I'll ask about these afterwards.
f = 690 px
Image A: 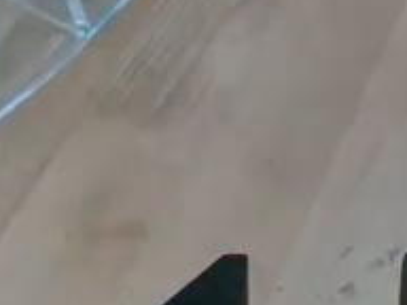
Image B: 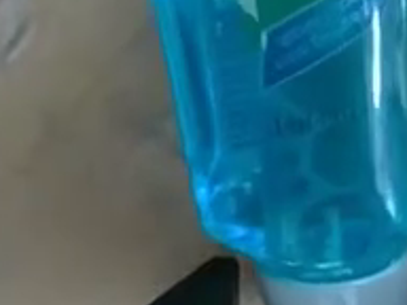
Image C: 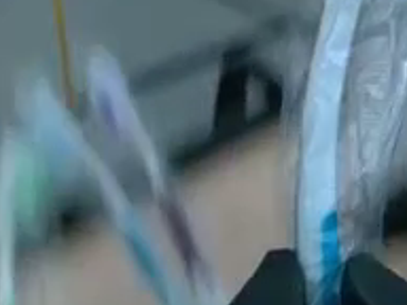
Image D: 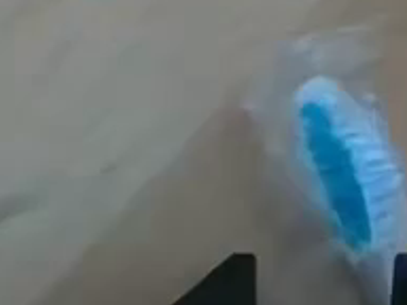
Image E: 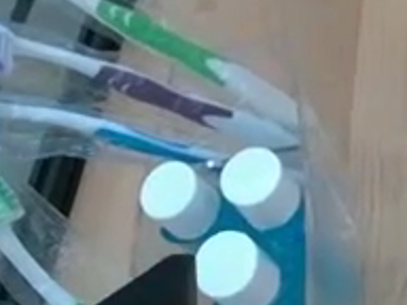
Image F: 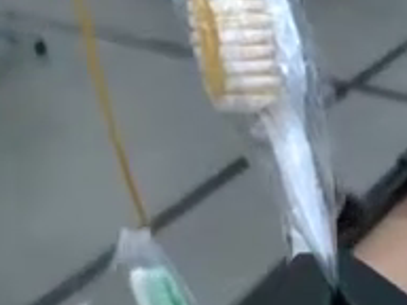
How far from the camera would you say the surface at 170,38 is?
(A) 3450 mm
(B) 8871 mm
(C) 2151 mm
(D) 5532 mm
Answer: (A) 3450 mm
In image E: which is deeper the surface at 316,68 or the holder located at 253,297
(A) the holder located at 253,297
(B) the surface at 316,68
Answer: (B) the surface at 316,68
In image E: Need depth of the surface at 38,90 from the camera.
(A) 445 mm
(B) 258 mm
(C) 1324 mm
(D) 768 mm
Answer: (B) 258 mm
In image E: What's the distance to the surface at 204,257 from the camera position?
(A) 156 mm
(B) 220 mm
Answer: (B) 220 mm
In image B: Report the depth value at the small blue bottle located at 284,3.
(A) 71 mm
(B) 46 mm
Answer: (A) 71 mm
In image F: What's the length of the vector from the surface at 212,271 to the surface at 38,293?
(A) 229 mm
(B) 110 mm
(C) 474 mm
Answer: (C) 474 mm
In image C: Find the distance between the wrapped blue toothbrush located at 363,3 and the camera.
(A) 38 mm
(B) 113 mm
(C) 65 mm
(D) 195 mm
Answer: (B) 113 mm
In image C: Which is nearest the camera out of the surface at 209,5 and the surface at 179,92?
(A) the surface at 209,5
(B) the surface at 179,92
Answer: (B) the surface at 179,92
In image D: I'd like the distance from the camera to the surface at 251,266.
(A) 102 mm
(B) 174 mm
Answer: (A) 102 mm
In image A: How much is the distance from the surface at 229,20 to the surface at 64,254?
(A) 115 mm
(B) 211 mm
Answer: (A) 115 mm
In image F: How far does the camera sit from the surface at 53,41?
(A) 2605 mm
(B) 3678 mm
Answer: (B) 3678 mm
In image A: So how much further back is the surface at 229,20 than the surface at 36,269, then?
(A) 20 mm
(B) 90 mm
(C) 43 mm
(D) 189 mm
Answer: (C) 43 mm
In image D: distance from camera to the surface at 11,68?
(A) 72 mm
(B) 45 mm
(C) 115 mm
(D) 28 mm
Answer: (C) 115 mm
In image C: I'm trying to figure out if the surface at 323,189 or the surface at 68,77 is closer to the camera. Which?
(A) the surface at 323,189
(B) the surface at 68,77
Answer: (A) the surface at 323,189
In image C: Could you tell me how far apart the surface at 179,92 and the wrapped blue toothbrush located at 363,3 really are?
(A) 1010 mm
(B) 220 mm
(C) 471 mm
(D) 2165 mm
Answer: (D) 2165 mm
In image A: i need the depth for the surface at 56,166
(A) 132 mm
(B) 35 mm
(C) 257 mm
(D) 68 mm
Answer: (C) 257 mm
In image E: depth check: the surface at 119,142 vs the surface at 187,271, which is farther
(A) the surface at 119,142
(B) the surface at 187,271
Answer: (A) the surface at 119,142
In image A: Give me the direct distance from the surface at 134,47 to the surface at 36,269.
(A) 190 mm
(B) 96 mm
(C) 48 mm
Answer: (B) 96 mm
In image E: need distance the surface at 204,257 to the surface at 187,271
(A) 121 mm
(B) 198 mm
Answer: (A) 121 mm
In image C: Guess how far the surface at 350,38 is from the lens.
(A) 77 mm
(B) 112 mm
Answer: (B) 112 mm
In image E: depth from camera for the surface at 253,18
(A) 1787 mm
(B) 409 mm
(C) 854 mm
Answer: (B) 409 mm
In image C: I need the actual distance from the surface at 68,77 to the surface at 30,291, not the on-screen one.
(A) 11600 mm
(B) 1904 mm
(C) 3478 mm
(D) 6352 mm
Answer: (B) 1904 mm
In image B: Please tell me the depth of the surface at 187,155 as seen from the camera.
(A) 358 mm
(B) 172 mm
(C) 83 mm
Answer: (C) 83 mm
